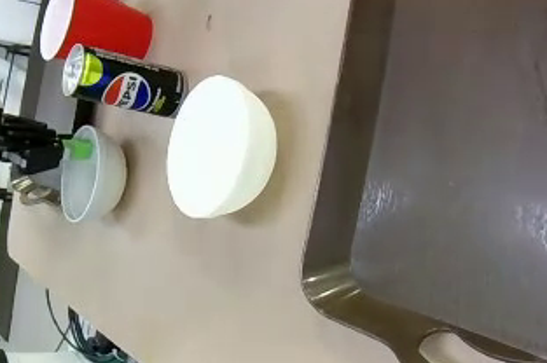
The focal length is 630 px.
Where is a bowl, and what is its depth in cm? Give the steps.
Location: (91, 184)
Endpoints: (94, 128), (94, 219)
Size in the image = 219 - 128 = 91 px
Physical size ≈ 10.3 cm
Depth = focal length · physical size / size in the image = 630 · 10.3 / 91 = 71.3 cm
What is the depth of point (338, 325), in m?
0.418
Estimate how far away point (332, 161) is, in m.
0.401
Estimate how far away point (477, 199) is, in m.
0.327
